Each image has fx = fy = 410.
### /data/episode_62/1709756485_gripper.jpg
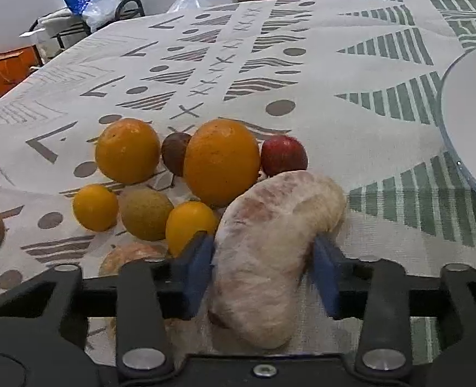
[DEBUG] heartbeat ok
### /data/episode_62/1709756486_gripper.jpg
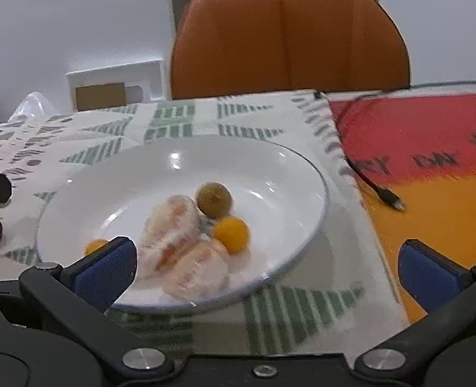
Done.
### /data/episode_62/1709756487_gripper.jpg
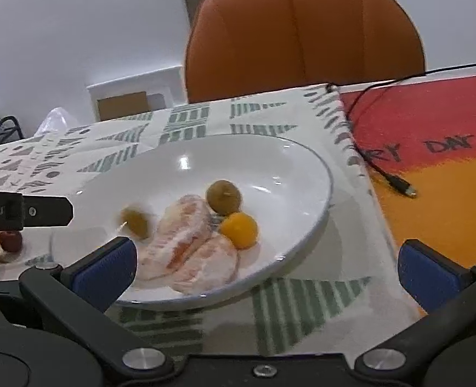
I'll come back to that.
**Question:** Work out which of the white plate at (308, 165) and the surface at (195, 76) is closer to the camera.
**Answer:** the white plate at (308, 165)

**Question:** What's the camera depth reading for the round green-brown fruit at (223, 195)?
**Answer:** 0.313 m

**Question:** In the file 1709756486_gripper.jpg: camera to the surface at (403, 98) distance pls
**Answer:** 0.534 m

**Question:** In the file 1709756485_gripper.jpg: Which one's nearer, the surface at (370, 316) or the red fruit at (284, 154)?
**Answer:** the surface at (370, 316)

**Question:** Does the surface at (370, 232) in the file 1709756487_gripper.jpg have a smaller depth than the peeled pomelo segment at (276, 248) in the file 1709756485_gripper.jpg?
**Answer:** nope

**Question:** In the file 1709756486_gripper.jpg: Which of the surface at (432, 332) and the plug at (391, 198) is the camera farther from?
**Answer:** the plug at (391, 198)

